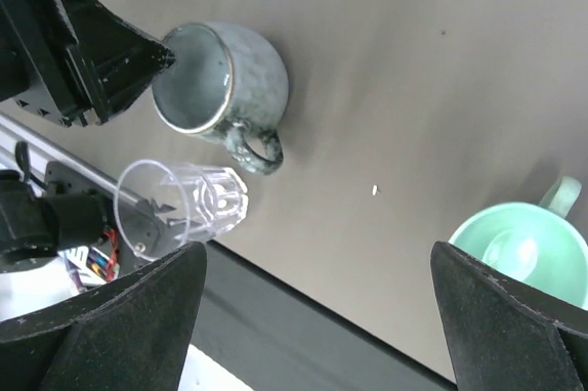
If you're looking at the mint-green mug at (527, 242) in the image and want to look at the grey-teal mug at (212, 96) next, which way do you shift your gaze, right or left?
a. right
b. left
b
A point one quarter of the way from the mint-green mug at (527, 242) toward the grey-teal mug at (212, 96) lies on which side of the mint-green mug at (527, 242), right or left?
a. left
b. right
a
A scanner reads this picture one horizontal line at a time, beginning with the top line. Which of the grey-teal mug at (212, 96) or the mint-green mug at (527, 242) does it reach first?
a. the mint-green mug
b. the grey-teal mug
b
